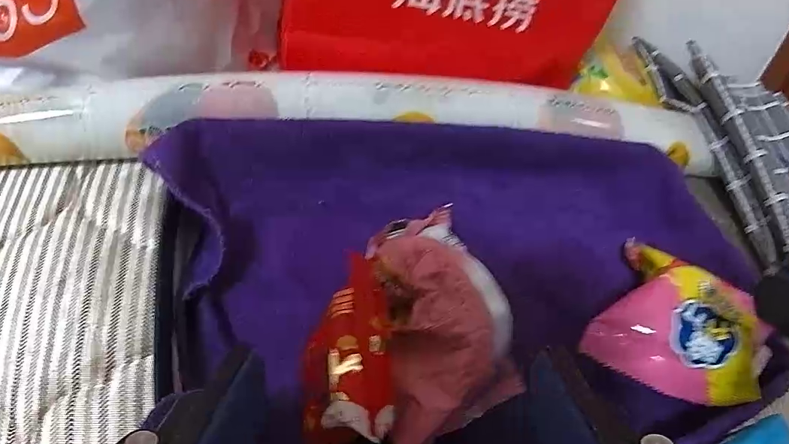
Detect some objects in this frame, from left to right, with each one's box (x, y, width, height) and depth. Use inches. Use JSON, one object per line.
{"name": "yellow snack bag", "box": [571, 35, 90, 71], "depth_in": 14.7}
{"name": "pink snack bag", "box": [579, 241, 192, 165], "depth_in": 7.1}
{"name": "folded plaid fabric", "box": [633, 38, 147, 232], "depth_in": 16.1}

